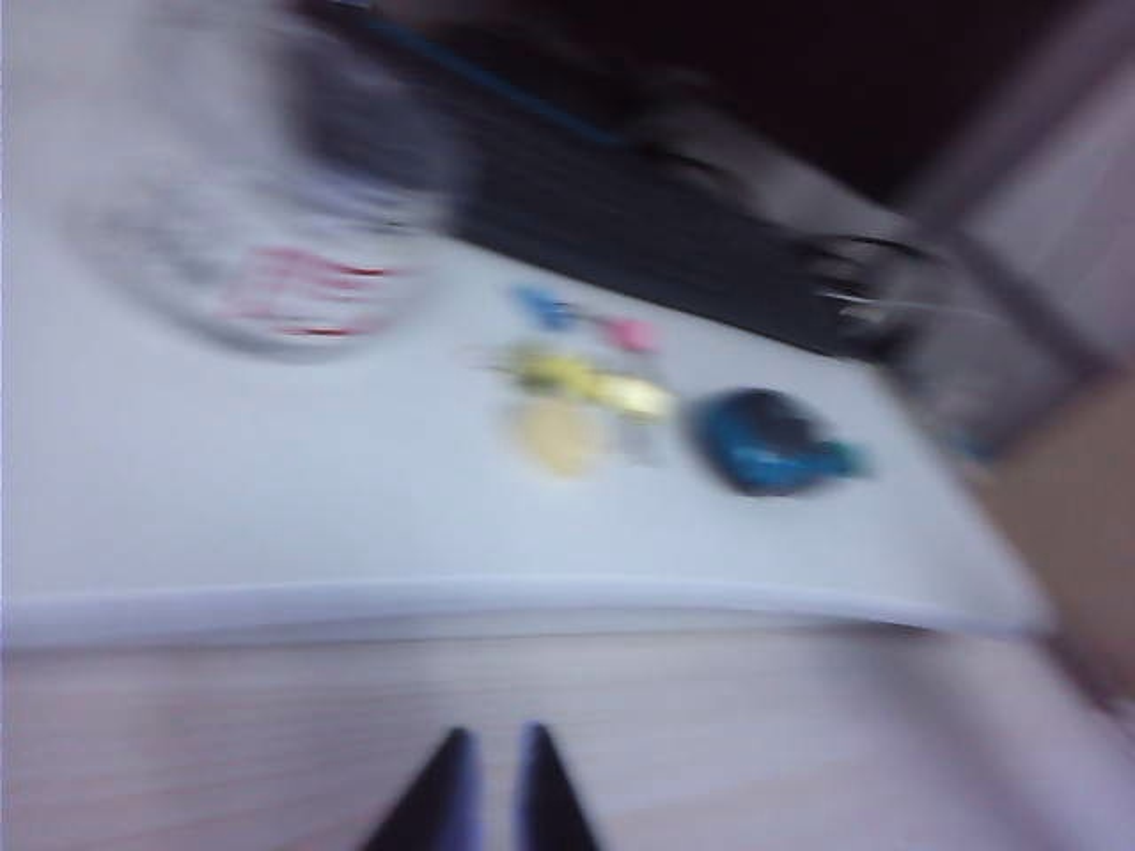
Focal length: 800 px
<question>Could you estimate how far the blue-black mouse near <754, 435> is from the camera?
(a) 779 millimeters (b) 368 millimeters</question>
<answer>(b)</answer>
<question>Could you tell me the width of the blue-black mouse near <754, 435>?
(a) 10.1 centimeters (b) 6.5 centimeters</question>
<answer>(b)</answer>
